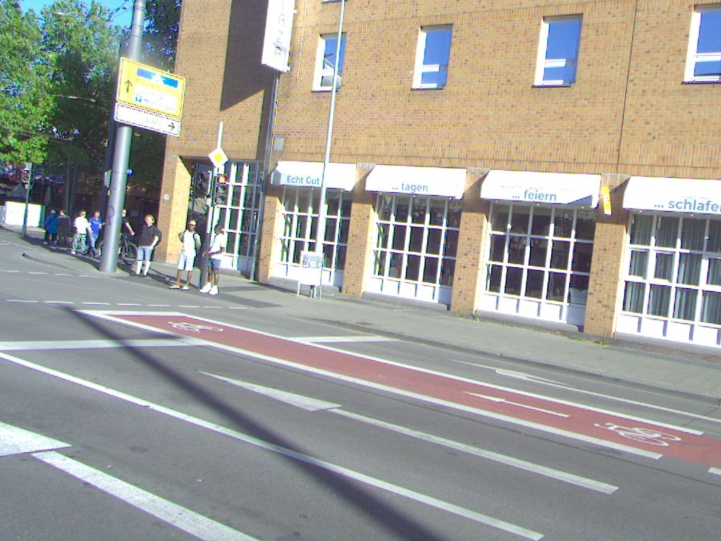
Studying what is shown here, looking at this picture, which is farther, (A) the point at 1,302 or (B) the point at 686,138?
(B) the point at 686,138

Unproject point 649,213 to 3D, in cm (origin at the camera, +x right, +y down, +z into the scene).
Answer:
(694, -132, 1639)

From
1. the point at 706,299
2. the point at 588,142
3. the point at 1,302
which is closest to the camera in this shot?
the point at 1,302

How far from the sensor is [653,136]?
16201 millimetres

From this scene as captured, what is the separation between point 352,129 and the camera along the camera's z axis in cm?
2188

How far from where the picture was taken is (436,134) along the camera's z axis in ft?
65.6

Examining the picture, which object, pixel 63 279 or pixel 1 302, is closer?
pixel 1 302

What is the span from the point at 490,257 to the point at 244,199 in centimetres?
981

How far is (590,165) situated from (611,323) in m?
3.81

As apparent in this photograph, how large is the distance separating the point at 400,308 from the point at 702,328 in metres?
8.12

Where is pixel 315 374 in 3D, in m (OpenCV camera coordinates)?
(-0.54, 1.28, 9.17)

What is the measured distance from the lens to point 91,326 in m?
11.1

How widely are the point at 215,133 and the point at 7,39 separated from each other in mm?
42889

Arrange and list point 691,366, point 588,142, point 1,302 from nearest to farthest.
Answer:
point 1,302, point 691,366, point 588,142

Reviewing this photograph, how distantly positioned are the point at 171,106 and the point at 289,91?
12.1 ft

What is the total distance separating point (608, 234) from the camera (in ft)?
55.0

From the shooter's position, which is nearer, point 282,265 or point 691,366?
point 691,366

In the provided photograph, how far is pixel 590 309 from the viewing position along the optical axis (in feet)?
55.6

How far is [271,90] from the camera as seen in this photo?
24.3 m

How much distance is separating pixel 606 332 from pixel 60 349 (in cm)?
1229

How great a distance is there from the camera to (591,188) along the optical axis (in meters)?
16.8

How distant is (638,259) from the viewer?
657 inches

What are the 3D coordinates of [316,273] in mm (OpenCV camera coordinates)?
(-1181, 70, 20163)
